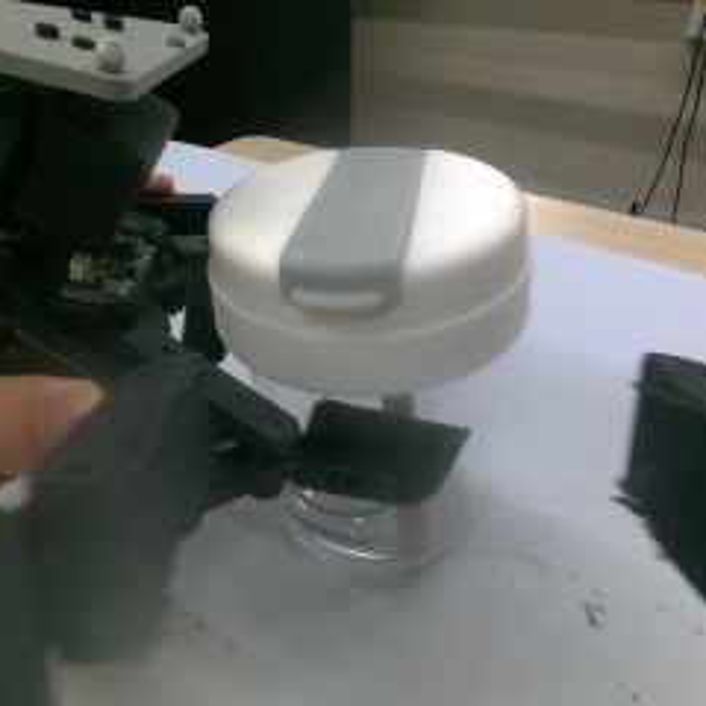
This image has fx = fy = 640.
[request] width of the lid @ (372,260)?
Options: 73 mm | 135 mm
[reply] 73 mm
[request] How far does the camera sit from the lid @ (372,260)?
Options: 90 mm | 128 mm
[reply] 128 mm
